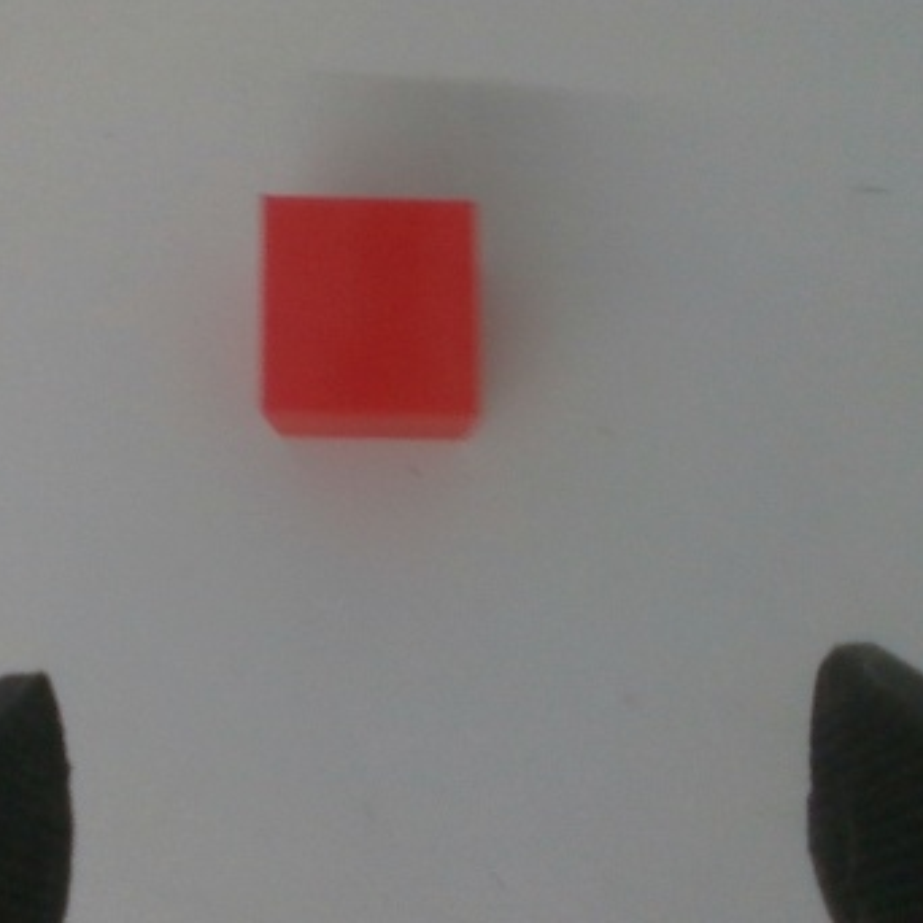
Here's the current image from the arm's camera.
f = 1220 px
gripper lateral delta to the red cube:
left by 1.3 cm
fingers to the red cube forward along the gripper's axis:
17.0 cm
